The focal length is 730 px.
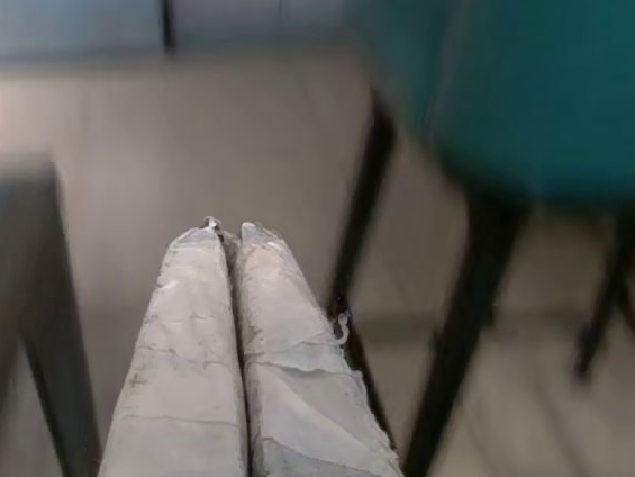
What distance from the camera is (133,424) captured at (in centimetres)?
8.4

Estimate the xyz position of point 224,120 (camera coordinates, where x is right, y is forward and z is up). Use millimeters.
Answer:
(-251, 1947, 310)

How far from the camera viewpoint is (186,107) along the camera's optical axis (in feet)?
6.589

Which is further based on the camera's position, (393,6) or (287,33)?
(287,33)

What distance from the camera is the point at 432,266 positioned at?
1.449m

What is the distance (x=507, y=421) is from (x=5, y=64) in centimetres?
180.9

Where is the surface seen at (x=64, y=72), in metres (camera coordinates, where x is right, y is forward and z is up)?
(-0.778, 2.189, 0.517)

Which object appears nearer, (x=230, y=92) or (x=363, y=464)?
(x=363, y=464)

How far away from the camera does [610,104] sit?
48.3 cm

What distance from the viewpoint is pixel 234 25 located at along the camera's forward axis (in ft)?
7.827

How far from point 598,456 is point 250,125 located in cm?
117.0

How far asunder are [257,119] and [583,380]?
1.071m

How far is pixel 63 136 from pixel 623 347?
1332 millimetres

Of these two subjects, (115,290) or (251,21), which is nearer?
(115,290)

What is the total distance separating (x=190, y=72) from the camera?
221.6cm

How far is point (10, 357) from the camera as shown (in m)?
0.349

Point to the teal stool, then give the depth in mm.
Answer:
(632, 42), 456 mm

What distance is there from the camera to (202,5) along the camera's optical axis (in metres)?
2.327
